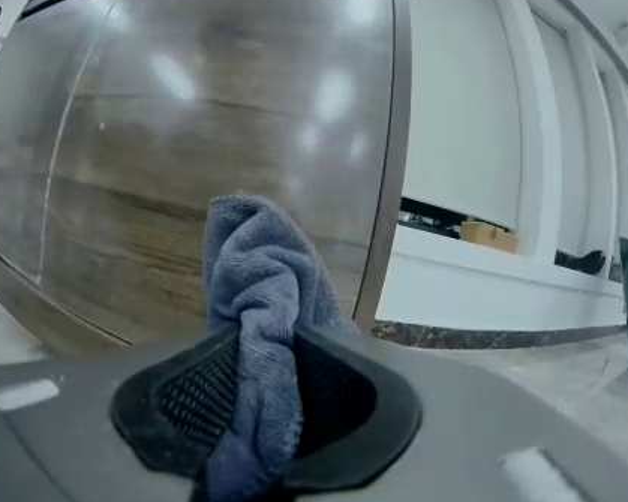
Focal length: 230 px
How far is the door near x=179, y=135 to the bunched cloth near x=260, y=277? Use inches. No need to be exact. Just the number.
6
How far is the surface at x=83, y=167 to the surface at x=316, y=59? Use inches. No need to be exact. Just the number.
11
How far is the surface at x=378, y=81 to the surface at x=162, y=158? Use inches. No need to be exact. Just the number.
9
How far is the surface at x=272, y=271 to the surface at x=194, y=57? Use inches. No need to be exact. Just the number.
9
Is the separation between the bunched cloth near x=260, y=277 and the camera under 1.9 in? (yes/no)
No.
